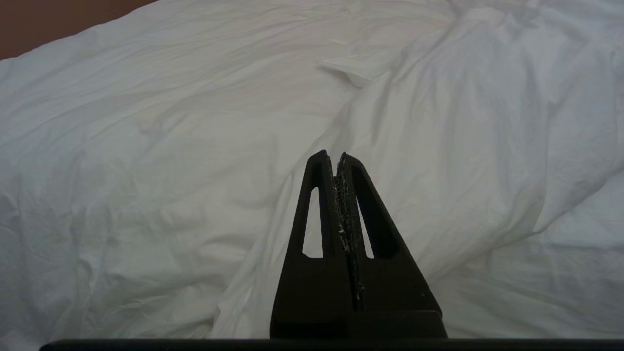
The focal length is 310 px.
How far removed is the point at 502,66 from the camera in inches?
14.78

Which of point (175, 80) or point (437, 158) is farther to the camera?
point (175, 80)

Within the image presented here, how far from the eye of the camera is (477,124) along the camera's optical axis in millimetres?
360

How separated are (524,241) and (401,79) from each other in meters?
0.258

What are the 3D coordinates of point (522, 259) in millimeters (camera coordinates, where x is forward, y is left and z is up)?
(398, -266, -105)

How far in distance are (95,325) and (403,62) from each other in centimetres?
58.0

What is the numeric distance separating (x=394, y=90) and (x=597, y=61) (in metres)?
0.229

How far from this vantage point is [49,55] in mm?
716

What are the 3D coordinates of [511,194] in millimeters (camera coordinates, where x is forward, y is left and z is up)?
(336, -212, -19)

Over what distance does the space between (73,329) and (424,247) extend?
497 millimetres

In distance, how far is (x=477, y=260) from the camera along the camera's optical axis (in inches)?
15.92

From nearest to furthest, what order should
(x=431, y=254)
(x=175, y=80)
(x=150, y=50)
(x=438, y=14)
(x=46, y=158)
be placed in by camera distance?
(x=431, y=254) < (x=46, y=158) < (x=175, y=80) < (x=150, y=50) < (x=438, y=14)

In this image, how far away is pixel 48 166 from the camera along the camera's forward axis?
442 millimetres

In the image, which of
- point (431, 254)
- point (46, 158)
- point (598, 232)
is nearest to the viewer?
point (431, 254)

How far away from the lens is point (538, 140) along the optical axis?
1.130 feet

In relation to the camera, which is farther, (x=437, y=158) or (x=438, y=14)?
(x=438, y=14)

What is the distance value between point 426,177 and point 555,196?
0.480 ft

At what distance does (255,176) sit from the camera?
1.354 feet

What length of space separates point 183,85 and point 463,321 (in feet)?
2.055

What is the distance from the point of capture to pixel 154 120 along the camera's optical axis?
0.487 m

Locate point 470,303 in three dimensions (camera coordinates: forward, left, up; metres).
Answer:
(0.447, -0.225, -0.182)

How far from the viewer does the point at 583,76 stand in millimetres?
356
